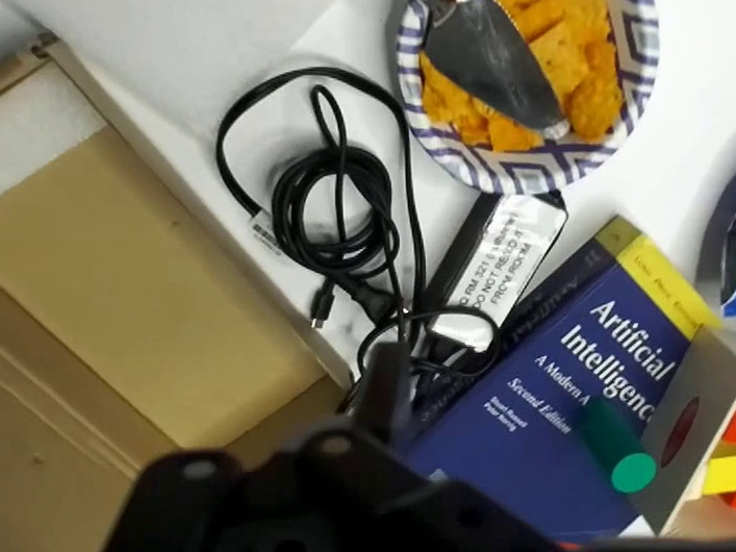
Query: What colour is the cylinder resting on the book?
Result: The cylinder is green.
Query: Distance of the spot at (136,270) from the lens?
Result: Along the camera's viewing axis, the spot at (136,270) is 45.9 cm out.
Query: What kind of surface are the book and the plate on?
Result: A white tabletop.
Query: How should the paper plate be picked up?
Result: Keep it level and support it from underneath so the chips and the utensil don't slide off.
